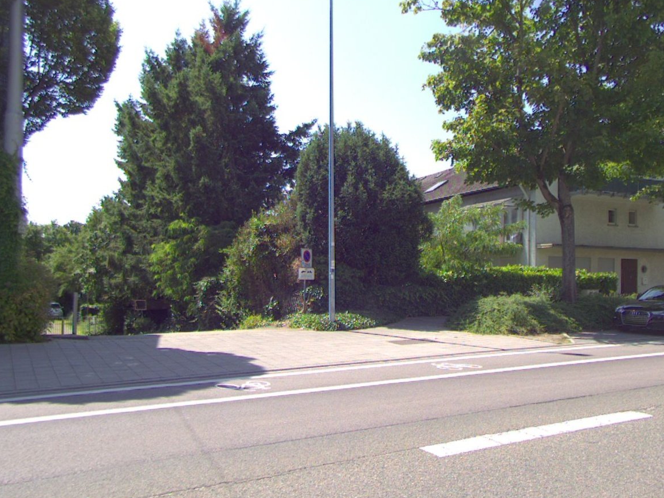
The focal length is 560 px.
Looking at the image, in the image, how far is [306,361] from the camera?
34.2 ft

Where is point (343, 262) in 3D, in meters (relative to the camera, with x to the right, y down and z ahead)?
(0.36, 0.42, 18.53)

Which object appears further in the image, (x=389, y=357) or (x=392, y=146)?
(x=392, y=146)

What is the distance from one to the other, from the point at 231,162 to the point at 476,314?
18304 millimetres

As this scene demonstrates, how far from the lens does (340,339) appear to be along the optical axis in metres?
13.3

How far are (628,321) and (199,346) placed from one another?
41.9 ft

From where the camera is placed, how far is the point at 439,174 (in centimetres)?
4489

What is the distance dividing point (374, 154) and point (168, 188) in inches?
644

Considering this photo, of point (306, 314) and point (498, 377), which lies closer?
point (498, 377)

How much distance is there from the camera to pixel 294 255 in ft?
61.2

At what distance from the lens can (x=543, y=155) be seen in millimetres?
20134

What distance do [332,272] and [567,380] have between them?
1101cm

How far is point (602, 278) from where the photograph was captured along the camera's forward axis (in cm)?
2592

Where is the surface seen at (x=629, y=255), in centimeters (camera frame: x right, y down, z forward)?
(1735, 39, 3323)

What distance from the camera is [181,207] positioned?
28.3 metres

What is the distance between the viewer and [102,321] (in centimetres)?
4342

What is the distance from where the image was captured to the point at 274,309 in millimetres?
20260

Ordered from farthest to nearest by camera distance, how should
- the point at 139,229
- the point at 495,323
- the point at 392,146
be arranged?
1. the point at 139,229
2. the point at 392,146
3. the point at 495,323

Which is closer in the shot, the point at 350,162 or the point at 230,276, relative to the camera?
the point at 350,162

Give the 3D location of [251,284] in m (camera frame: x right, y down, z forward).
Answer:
(-3.36, 1.42, 23.34)

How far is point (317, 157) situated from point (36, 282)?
9.64m

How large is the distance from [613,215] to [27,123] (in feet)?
100.0

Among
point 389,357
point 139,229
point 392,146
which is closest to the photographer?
point 389,357
